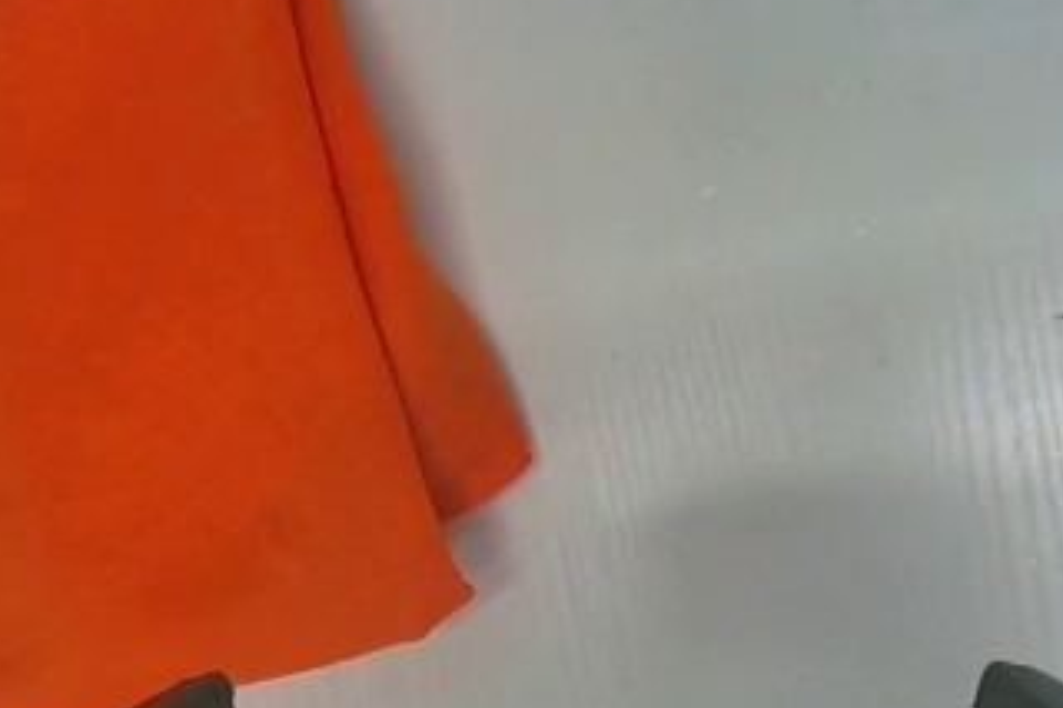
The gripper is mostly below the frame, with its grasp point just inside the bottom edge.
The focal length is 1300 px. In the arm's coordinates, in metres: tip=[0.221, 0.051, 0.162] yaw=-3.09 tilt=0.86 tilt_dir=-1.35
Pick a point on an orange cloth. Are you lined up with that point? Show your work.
Orange cloth: pixel (18, 201)
Going straight down, the gripper lands at: (738, 597)
Offset right in the picture ~ -0.170 m
Offset up in the picture ~ 0.095 m
Picture right, in the arm's axes = (cos(yaw), sin(yaw)) = (cos(-3.09), sin(-3.09)) = (-0.999, -0.052)
Picture up, in the arm's axes = (-sin(yaw), cos(yaw)) = (0.052, -0.999)
Move = offset right * picture right + offset up * picture up = -0.170 * (-0.999, -0.052) + 0.095 * (0.052, -0.999) = (0.175, -0.086) m
Target = tip + move = (0.221, 0.051) + (0.175, -0.086) = (0.396, -0.035) m
Distance to move = sqrt(0.175**2 + (-0.086)**2) = 0.195 m
Lined up (within 0.02 m)? 0.195 >= 0.02, so no
